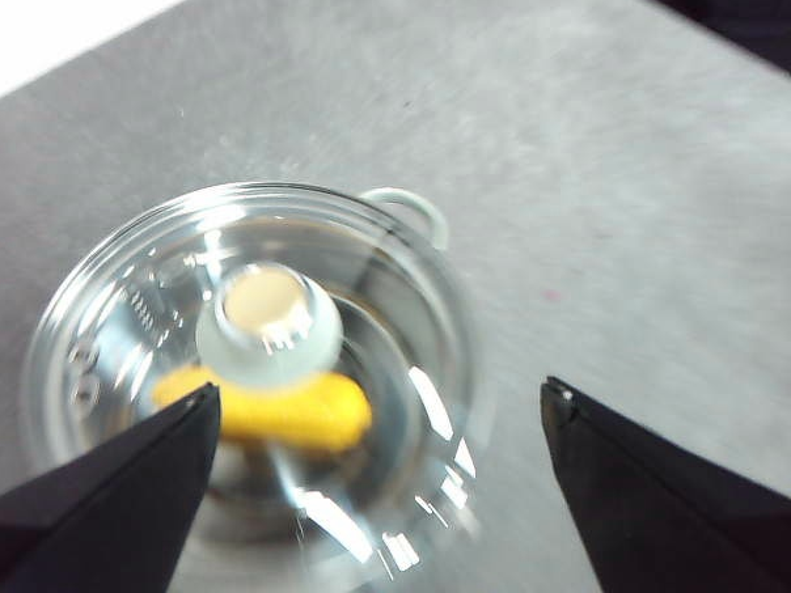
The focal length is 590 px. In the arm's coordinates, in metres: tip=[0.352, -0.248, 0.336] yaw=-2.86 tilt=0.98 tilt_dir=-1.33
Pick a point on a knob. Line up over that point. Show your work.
Knob: pixel (267, 325)
Going straight down, the gripper lands at: (359, 559)
Error right in the image ≈ -0.045 m
Error up in the image ≈ 0.087 m
Image right, in the arm's axes = (cos(yaw), sin(yaw)) = (cos(-2.86), sin(-2.86)) = (-0.961, -0.278)
Image up, in the arm's axes = (-sin(yaw), cos(yaw)) = (0.278, -0.961)
Move = error right * image right + error up * image up = -0.045 * (-0.961, -0.278) + 0.087 * (0.278, -0.961) = (0.067, -0.071) m
Goal = tip + move = (0.352, -0.248) + (0.067, -0.071) = (0.419, -0.319) m
Length of the move = sqrt(0.067^2 + (-0.071)^2) = 0.098 m
Lined up before moving (within 0.02 m)? 0.098 >= 0.02, so no
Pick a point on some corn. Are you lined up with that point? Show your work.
Corn: pixel (296, 411)
Going straight down, the gripper lands at: (359, 559)
Error right in the image ≈ -0.038 m
Error up in the image ≈ 0.088 m
Image right, in the arm's axes = (cos(yaw), sin(yaw)) = (cos(-2.86), sin(-2.86)) = (-0.961, -0.278)
Image up, in the arm's axes = (-sin(yaw), cos(yaw)) = (0.278, -0.961)
Move = error right * image right + error up * image up = -0.038 * (-0.961, -0.278) + 0.088 * (0.278, -0.961) = (0.061, -0.074) m
Goal = tip + move = (0.352, -0.248) + (0.061, -0.074) = (0.413, -0.322) m
Length of the move = sqrt(0.061^2 + (-0.074)^2) = 0.096 m
Lined up (within 0.02 m)? 0.096 >= 0.02, so no
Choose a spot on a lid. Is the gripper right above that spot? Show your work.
Lid: pixel (122, 320)
Going straight down, the gripper lands at: (359, 559)
Error right in the image ≈ -0.140 m
Error up in the image ≈ 0.128 m
Image right, in the arm's axes = (cos(yaw), sin(yaw)) = (cos(-2.86), sin(-2.86)) = (-0.961, -0.278)
Image up, in the arm's axes = (-sin(yaw), cos(yaw)) = (0.278, -0.961)
Move = error right * image right + error up * image up = -0.140 * (-0.961, -0.278) + 0.128 * (0.278, -0.961) = (0.170, -0.084) m
Goal = tip + move = (0.352, -0.248) + (0.170, -0.084) = (0.522, -0.332) m
Length of the move = sqrt(0.170^2 + (-0.084)^2) = 0.190 m
Lined up (within 0.02 m)? 0.190 >= 0.02, so no
